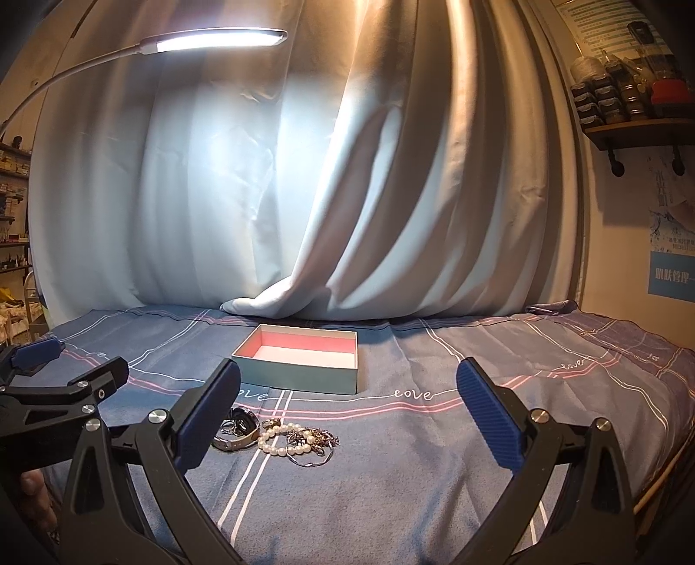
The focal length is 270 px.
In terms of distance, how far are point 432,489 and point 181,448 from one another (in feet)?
0.759

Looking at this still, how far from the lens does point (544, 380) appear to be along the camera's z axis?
1.027 feet

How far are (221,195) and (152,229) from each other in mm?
225

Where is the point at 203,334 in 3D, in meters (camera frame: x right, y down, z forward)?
(-0.335, 0.126, 0.555)

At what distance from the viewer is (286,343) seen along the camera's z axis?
527 millimetres

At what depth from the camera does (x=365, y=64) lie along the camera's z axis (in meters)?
0.410

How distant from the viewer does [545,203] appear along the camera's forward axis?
0.642 metres

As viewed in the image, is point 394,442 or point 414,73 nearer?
point 394,442

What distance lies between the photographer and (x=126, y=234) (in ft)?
1.869

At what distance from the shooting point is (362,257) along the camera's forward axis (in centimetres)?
57.8

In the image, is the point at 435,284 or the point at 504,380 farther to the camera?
the point at 435,284

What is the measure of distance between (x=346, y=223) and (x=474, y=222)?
1.113ft

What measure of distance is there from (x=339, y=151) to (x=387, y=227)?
200mm

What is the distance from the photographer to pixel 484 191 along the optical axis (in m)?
0.611

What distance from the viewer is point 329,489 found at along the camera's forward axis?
19.0cm

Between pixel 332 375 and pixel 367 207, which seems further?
pixel 367 207

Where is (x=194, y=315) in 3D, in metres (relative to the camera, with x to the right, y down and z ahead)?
(-0.425, 0.096, 0.660)

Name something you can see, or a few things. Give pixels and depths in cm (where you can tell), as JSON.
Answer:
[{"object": "watch", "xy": [238, 432], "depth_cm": 25.8}, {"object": "pearl bracelet", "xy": [280, 440]}, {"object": "open pale box", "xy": [299, 363]}, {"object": "pale curtain", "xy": [269, 196], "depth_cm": 59.7}]
